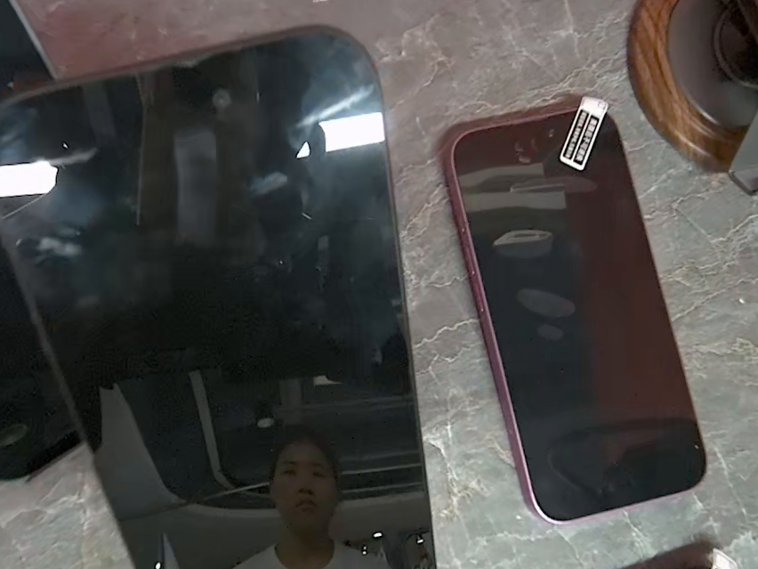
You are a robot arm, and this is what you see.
The purple phone at (591, 377) is roughly 7 centimetres across.
In camera coordinates, the purple phone at (591, 377) has a depth of 23 centimetres.
The maximum extent of the purple phone at (591, 377) is roughly 15 centimetres.
